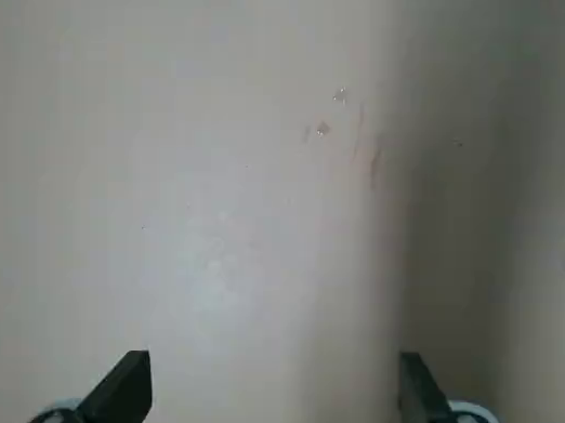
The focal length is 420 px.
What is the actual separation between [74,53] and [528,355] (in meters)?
0.788

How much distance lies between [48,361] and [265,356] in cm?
34.2

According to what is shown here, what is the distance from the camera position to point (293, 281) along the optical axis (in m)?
0.616

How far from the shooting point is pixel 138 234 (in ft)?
2.046

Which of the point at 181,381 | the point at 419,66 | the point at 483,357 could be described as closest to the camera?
the point at 419,66

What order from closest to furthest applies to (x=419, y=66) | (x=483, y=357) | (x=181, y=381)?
(x=419, y=66) → (x=483, y=357) → (x=181, y=381)

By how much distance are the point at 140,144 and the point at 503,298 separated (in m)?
0.571

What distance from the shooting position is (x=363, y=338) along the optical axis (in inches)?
24.36

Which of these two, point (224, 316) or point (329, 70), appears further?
point (224, 316)

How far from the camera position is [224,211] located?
0.611m

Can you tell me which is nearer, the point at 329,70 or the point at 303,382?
the point at 329,70

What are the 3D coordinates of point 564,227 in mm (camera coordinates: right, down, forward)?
(402, 23, 578)

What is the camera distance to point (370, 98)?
576 mm

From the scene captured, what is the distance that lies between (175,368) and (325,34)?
1.759 feet

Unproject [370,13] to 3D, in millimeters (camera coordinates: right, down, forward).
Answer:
(118, -265, 562)

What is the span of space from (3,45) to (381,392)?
2.428 feet

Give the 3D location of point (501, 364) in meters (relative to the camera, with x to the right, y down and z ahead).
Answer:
(0.329, 0.229, 0.608)

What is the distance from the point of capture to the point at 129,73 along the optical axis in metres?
0.595

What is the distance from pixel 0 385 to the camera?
2.198 feet

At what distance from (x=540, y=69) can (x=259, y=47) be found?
38.2 centimetres

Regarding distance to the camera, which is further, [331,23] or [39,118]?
[39,118]

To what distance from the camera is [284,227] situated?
60.7 cm

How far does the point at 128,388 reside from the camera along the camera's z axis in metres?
0.127
